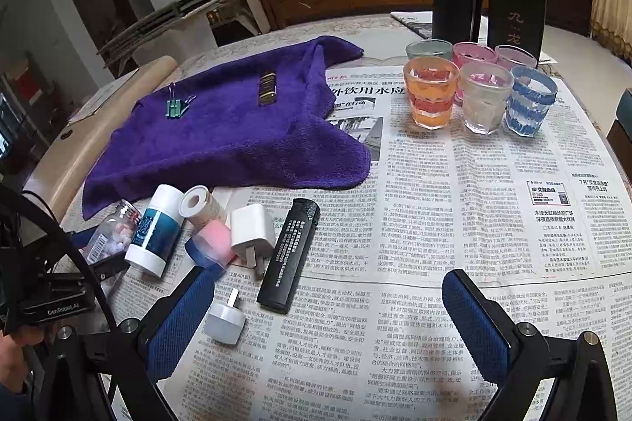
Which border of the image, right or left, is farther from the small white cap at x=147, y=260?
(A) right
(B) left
A
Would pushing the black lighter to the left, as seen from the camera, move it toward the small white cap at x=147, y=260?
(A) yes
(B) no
A
